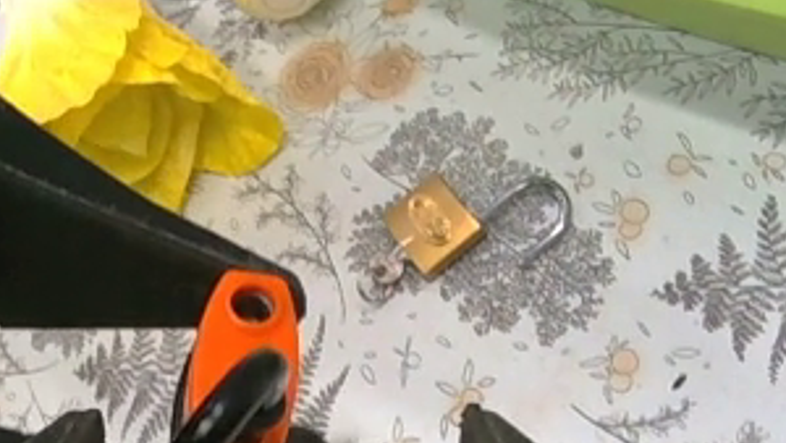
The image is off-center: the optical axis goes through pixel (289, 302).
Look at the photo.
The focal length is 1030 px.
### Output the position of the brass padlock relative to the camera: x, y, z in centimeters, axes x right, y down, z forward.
(6.2, -3.2, 42.3)

